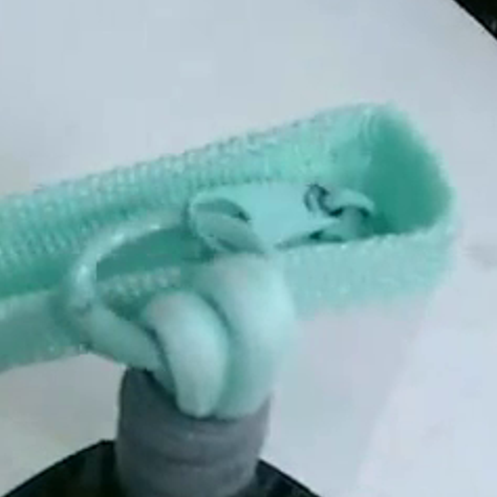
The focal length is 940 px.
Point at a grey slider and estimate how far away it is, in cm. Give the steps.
Location: (183, 466)
Edges: (115, 462), (240, 492)
Size in the image = sqrt((240 - 115)^2 + (492 - 462)^2) = 129 px
Actual size: about 1.7 cm
Depth = focal length * actual size / size in the image = 940 * 1.7 / 129 = 12.4 cm
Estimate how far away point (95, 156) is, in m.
0.361
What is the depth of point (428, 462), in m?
0.349
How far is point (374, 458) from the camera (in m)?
0.343
